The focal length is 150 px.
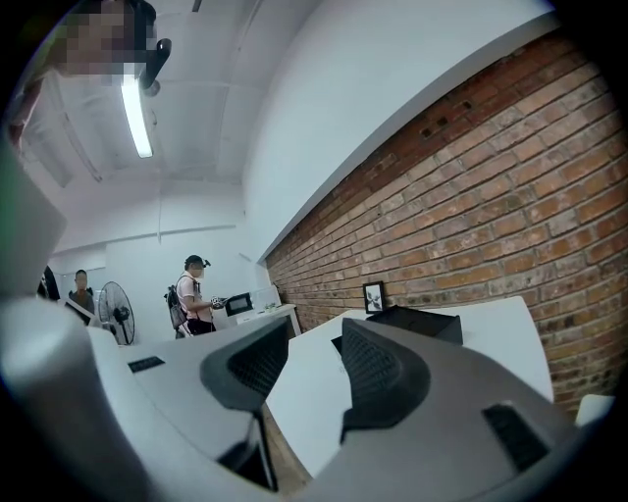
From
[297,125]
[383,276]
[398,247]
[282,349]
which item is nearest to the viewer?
[282,349]

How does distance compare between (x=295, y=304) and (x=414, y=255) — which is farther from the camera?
(x=295, y=304)

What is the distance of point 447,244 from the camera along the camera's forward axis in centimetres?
40.6

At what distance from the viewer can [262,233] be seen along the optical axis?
1.66m

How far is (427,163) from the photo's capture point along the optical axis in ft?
1.36

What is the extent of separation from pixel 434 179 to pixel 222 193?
9.654 ft

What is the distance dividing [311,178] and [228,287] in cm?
198.6

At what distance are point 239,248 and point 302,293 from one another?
4.847ft

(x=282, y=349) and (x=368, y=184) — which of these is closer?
(x=282, y=349)

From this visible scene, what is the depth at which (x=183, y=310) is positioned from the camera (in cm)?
109.3

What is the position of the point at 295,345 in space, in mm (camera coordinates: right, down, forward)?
(-82, 406, 544)

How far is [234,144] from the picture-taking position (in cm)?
180.9

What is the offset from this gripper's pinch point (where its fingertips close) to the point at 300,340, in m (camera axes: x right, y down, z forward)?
(-0.059, 0.355, 0.477)

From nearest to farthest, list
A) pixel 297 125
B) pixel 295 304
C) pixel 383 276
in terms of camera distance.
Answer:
pixel 383 276 < pixel 297 125 < pixel 295 304

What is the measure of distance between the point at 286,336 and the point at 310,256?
1.04 m

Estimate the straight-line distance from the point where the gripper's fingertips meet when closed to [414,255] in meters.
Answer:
0.56

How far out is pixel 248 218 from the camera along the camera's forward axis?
2231 mm

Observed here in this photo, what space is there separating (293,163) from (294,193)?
20.8 centimetres

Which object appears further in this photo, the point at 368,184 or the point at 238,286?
the point at 238,286

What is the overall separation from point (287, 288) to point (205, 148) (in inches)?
94.50

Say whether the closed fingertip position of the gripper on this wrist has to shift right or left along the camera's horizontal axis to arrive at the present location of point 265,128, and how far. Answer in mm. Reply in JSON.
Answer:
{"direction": "left", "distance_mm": 533}

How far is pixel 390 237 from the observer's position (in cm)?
59.4

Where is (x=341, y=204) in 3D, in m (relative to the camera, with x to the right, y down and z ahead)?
(0.146, -0.241, 0.797)

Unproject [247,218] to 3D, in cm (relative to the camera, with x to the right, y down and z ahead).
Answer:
(-112.9, -49.1, 230.6)

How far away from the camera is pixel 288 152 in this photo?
3.065 feet

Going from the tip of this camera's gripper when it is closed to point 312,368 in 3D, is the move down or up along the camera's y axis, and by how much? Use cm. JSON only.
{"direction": "down", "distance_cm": 30.2}

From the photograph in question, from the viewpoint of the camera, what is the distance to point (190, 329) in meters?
1.07
